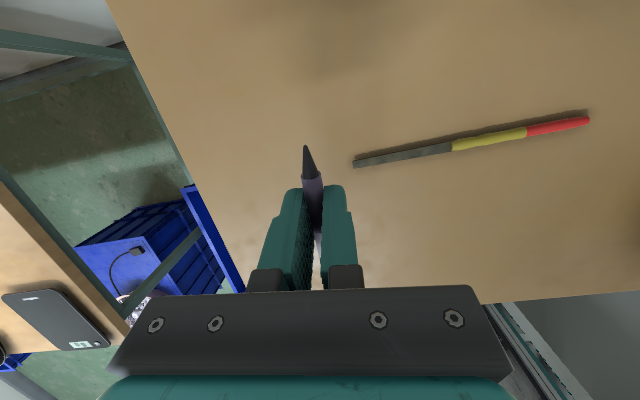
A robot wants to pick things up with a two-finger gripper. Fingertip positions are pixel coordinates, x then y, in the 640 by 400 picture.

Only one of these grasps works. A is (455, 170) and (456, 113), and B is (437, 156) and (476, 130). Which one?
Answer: A

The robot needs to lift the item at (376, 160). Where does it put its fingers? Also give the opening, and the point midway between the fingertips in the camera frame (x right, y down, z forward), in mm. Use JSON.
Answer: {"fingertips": [[459, 160], [461, 124]], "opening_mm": 31, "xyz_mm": [120, -49, 195]}

